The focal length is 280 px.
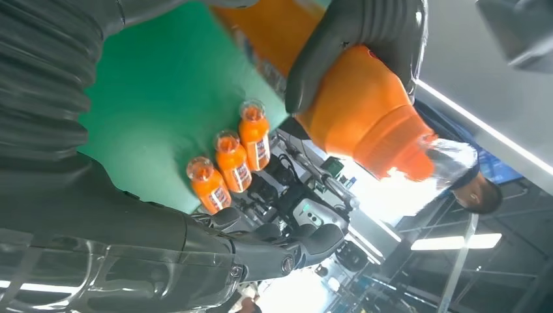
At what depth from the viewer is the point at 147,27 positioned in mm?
356

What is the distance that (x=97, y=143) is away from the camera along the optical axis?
418 millimetres

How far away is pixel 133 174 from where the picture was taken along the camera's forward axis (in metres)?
0.515

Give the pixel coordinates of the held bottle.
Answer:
(365, 111)
